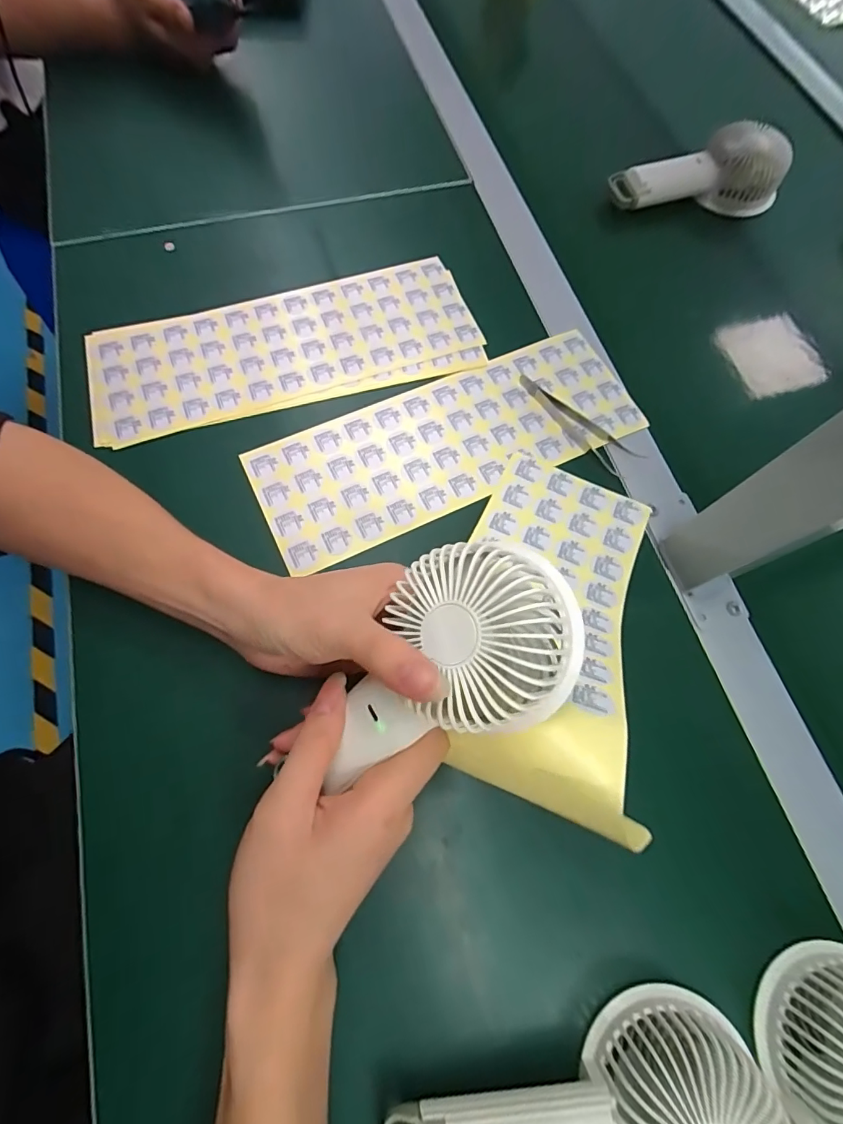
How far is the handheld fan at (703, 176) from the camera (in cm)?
46.6
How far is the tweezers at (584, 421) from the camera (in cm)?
36.3
